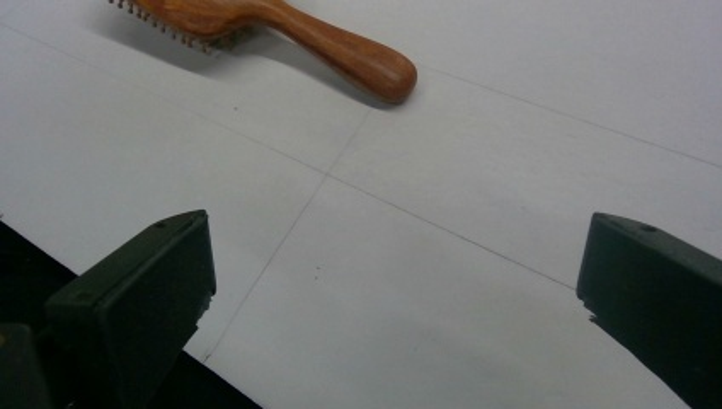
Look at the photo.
(1) What's the depth to point <509, 167>? Roughly is fine.
Solution: 20 cm
(2) How much further from the lens than point <579, 229> is point <135, 174>? Roughly is fine.
Solution: 4 cm
(3) Which is the more distant of point <603, 290> and point <389, 186>?
Solution: point <389, 186>
(4) So how far away from us is point <653, 179> in this picture? Roughly is fine.
Solution: 19 cm
